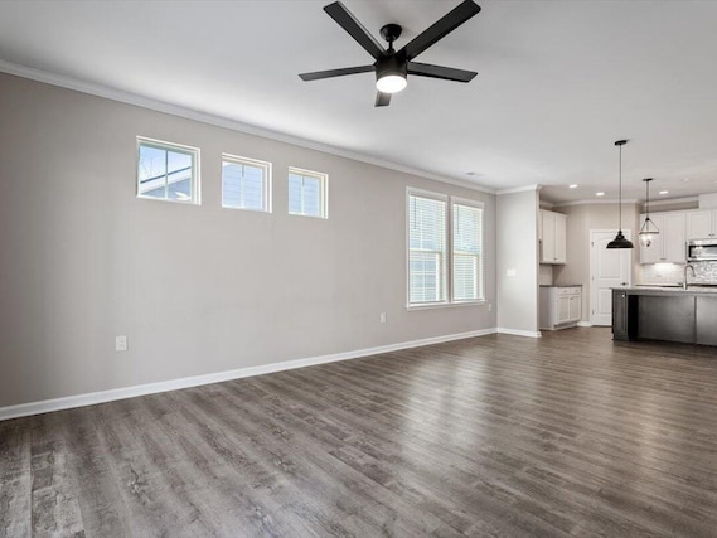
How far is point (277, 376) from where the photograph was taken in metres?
4.40

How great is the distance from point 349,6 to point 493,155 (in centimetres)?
368

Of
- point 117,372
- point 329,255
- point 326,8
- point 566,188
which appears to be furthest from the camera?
point 566,188

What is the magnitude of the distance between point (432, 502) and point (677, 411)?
104 inches

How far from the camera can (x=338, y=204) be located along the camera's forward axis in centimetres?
529

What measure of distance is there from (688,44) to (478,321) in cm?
524

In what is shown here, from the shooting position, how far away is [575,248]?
9.02m

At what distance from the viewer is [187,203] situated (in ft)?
13.0

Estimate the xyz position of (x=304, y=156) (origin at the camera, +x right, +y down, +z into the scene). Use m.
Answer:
(-0.68, -1.40, 4.96)

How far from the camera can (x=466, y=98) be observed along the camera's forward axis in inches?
147

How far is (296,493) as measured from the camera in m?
2.07

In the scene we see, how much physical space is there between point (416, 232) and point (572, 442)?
4.09 m

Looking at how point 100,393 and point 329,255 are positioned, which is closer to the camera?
point 100,393

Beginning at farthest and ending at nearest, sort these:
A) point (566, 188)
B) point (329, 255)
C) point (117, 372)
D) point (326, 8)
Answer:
point (566, 188), point (329, 255), point (117, 372), point (326, 8)

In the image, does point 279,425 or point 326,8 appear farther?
point 279,425

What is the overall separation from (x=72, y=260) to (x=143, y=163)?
111 centimetres

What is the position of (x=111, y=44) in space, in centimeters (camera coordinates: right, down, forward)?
(-177, -161, 282)

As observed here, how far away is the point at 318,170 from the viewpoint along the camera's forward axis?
16.7ft

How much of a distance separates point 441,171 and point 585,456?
15.9 ft

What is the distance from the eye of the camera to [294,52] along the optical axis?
294 centimetres

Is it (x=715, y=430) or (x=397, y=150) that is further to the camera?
(x=397, y=150)

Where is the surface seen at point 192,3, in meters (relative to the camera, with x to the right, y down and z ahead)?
(-1.01, -1.61, 2.40)

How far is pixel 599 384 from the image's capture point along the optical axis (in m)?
4.15
